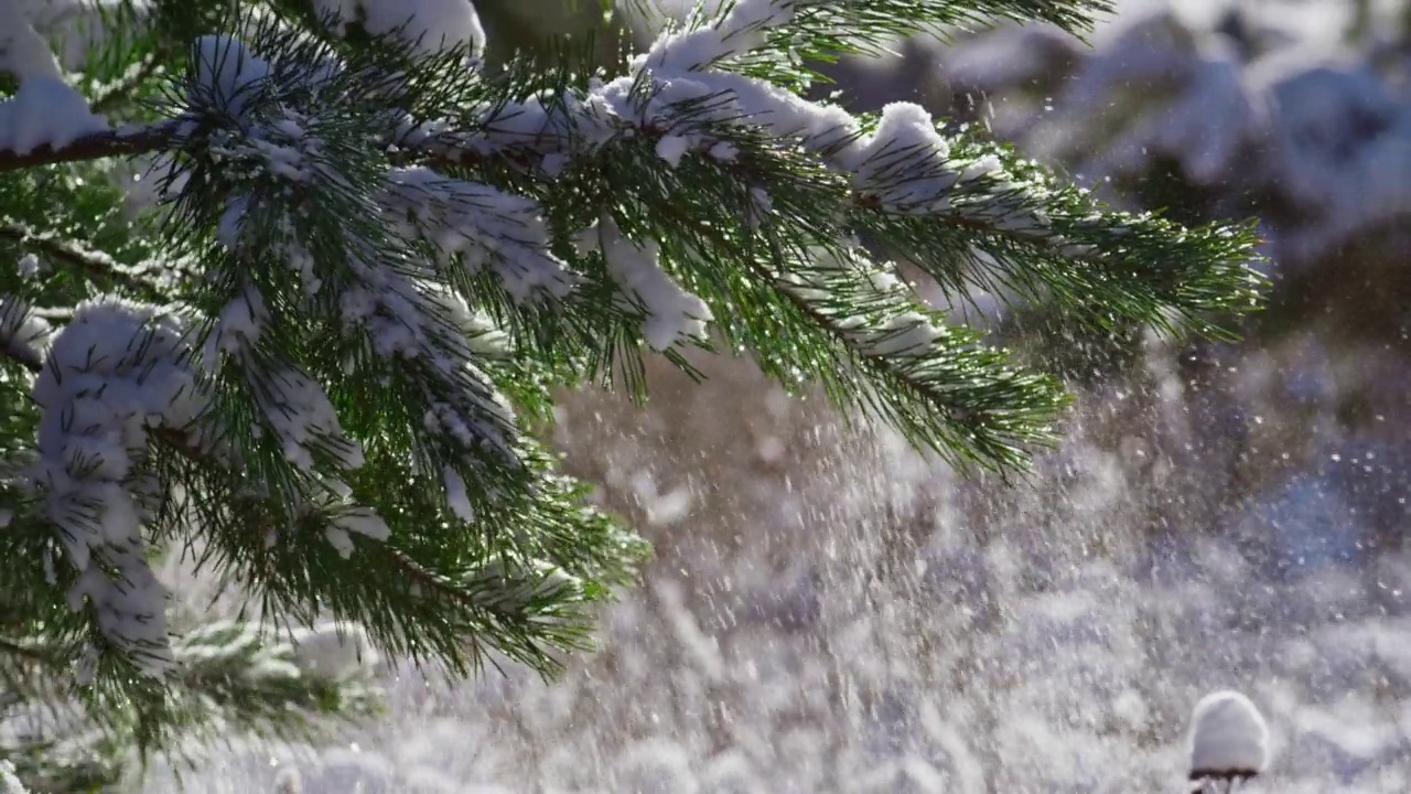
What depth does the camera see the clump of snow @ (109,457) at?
Close to 96.0 cm.
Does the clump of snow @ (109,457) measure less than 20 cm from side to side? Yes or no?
Yes.
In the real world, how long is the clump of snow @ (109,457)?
Probably 20.0 cm.
